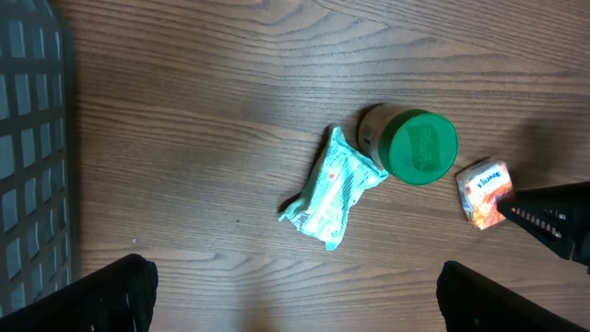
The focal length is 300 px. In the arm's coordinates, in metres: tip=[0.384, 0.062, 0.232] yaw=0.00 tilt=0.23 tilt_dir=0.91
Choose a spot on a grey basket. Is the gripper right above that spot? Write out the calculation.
Grey basket: pixel (40, 262)
Where the gripper would land: (263, 138)
Offset right in the picture ≈ -0.180 m
Offset up in the picture ≈ -0.079 m
Picture right, in the arm's axes = (cos(yaw), sin(yaw)) = (cos(0.00), sin(0.00)) = (1.000, 0.000)
Picture up, in the arm's axes = (-sin(yaw), cos(yaw)) = (0.000, 1.000)
Move = offset right × picture right + offset up × picture up = -0.180 × (1.000, 0.000) + (-0.079) × (0.000, 1.000) = (-0.180, -0.079) m
New position = tip + move = (0.384, 0.062) + (-0.180, -0.079) = (0.204, -0.017) m
Distance to move = √((-0.180)² + (-0.079)²) = 0.197 m
Lined up (within 0.02 m)? 0.197 ≥ 0.02, so no
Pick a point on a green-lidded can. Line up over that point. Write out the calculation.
Green-lidded can: pixel (408, 139)
Where the gripper would land: (263, 138)
Offset right in the picture ≈ 0.120 m
Offset up in the picture ≈ 0.013 m
Picture right, in the arm's axes = (cos(yaw), sin(yaw)) = (cos(0.00), sin(0.00)) = (1.000, 0.000)
Picture up, in the arm's axes = (-sin(yaw), cos(yaw)) = (0.000, 1.000)
Move = offset right × picture right + offset up × picture up = 0.120 × (1.000, 0.000) + 0.013 × (0.000, 1.000) = (0.120, 0.013) m
New position = tip + move = (0.384, 0.062) + (0.120, 0.013) = (0.504, 0.075) m
Distance to move = √(0.120² + 0.013²) = 0.121 m
Lined up already (within 0.02 m)? 0.121 ≥ 0.02, so no
